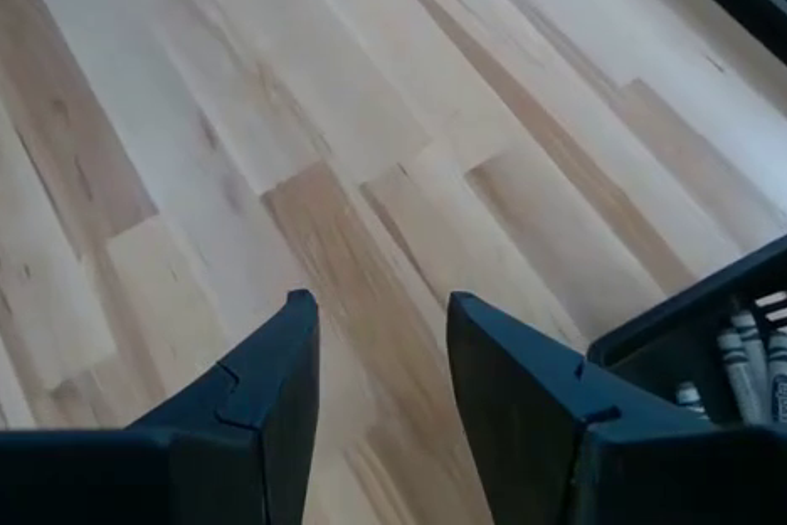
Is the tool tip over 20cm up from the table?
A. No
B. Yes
A.
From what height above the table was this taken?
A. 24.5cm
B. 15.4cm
A.
